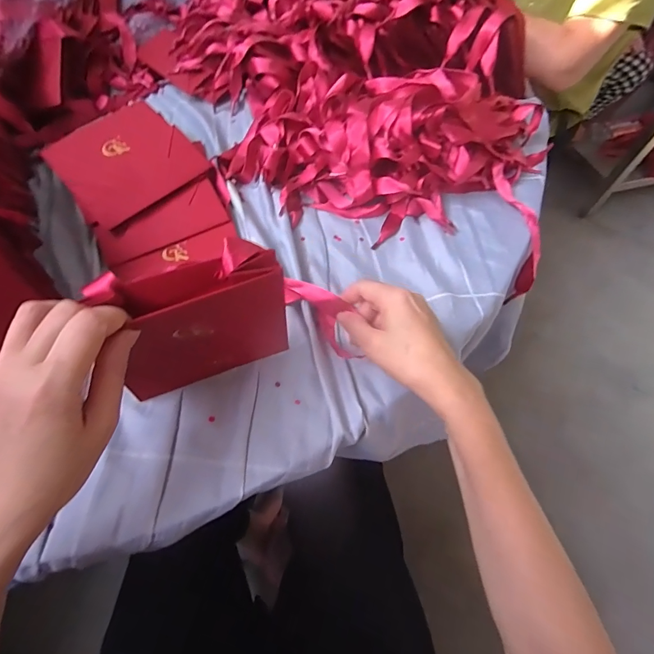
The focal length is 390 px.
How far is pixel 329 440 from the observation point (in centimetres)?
33.9

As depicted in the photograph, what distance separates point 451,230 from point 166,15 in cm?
59.3

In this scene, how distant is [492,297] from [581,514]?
3.490ft

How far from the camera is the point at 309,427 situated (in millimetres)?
340

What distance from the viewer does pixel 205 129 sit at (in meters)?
0.50

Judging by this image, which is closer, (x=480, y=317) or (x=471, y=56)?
(x=480, y=317)

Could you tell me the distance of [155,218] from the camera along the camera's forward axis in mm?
415

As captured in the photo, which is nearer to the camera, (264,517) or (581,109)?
(581,109)

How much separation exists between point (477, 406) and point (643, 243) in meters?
1.75

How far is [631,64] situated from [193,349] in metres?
1.58

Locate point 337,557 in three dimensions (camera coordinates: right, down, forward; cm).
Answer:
(1.1, 31.5, 57.2)

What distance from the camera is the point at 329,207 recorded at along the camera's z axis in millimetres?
466

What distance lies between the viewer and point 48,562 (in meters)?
0.28

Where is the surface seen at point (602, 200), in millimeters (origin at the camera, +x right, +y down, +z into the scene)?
(1060, -499, 1565)

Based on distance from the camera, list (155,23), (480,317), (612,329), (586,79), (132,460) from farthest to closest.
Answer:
(612,329) > (586,79) > (155,23) > (480,317) > (132,460)

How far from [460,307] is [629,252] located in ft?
5.20

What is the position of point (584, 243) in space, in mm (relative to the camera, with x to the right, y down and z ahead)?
(996, -333, 1580)

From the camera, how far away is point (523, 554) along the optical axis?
29.2 centimetres

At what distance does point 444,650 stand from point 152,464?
0.51m

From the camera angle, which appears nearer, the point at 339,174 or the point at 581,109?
the point at 339,174

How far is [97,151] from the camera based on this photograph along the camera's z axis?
419 mm

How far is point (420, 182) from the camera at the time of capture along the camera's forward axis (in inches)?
17.47

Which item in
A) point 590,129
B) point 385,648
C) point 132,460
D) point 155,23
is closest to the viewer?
point 132,460
